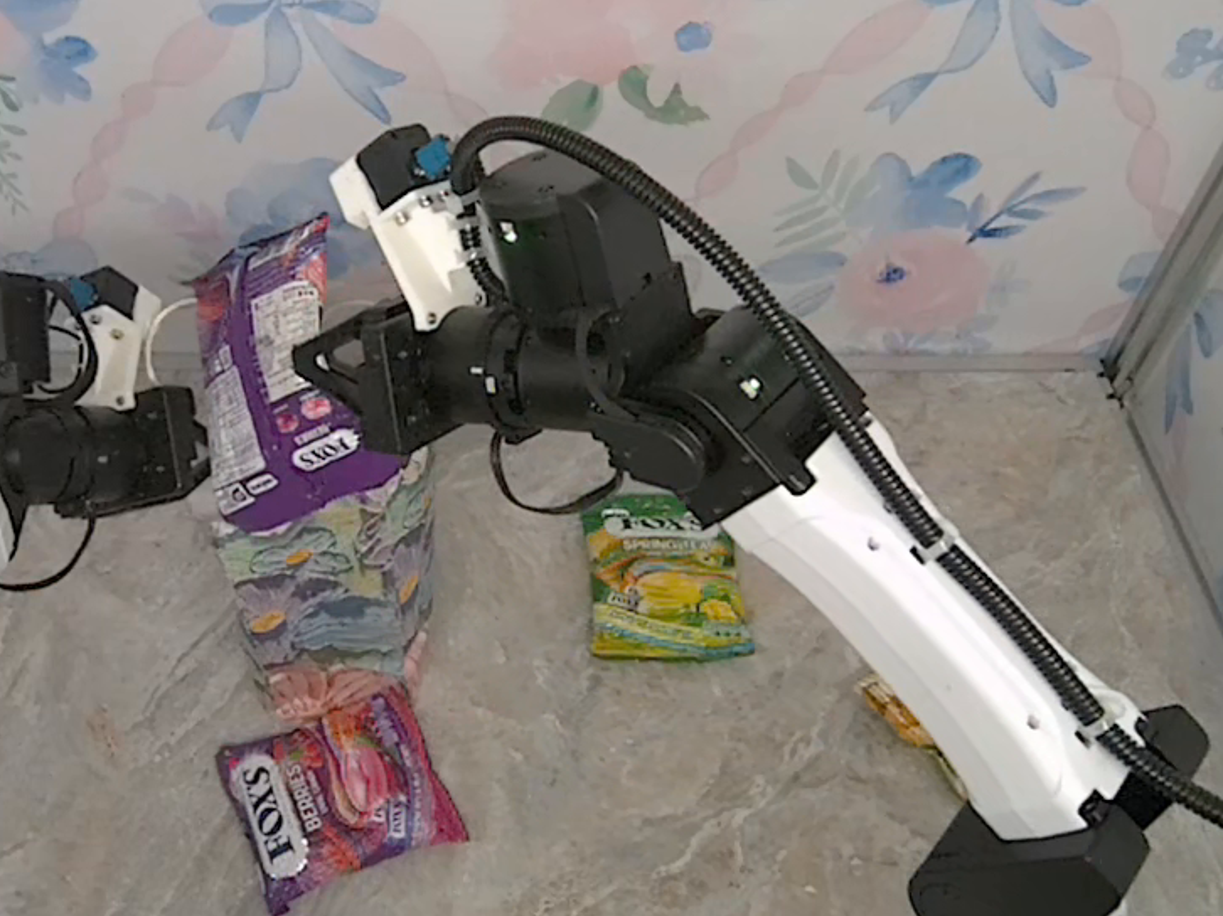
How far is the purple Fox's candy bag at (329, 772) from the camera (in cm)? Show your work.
Edge pixels: (238, 807), (420, 738)
True size ≈ 14.2 cm
Size in pixels = √((420 − 238)² + (807 − 738)²) = 195 px
Focal length ≈ 1260 px
Depth = focal length × true size / size in pixels = 1260 × 14.2 / 195 = 91.8 cm
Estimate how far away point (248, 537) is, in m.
0.795
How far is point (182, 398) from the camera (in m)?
0.756
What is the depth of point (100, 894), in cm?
90.0
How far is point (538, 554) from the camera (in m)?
1.090
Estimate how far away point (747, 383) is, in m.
0.500
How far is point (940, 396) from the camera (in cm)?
121.6
